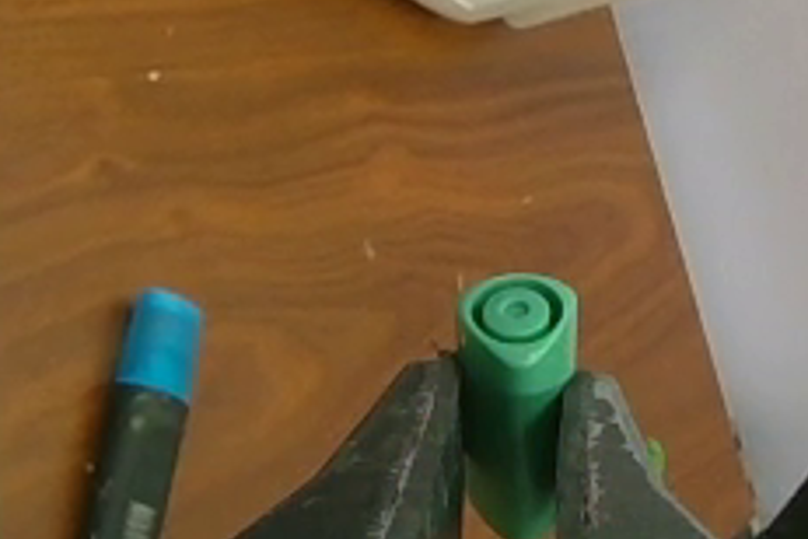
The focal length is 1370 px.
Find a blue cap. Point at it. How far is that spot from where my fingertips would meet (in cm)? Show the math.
Where the fingertips would meet: at (510, 399), depth: about 14.8 cm
Blue cap: at (162, 327), depth: about 43.2 cm
Ahead = object depth - fingertip depth = 43.2 - 14.8 = 28.4 cm
Right of the fingertips: about -12.6 cm
Down from the fingertips: about 2.4 cm
Distance = sqrt(ahead^2 + right^2 + down^2) = sqrt(28.4^2 + (-12.6)^2 + 2.4^2) = 31.2 cm
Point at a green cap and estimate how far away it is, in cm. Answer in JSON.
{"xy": [519, 320], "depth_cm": 13.5}
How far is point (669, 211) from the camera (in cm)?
87.1
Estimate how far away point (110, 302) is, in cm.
43.6
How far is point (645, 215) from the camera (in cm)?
76.9
